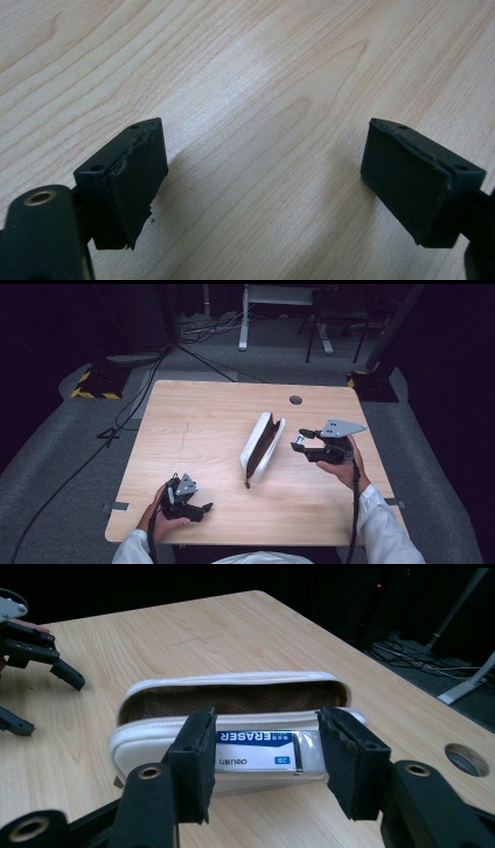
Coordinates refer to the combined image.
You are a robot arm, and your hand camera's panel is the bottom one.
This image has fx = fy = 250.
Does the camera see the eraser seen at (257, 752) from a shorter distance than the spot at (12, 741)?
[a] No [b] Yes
b
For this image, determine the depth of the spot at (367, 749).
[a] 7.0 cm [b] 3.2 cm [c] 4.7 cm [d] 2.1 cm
a
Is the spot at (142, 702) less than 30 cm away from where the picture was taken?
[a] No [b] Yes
b
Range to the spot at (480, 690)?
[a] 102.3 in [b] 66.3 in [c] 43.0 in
b
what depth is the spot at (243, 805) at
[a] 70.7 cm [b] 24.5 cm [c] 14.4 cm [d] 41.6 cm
b
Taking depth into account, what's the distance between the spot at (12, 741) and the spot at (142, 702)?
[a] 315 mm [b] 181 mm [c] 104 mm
b
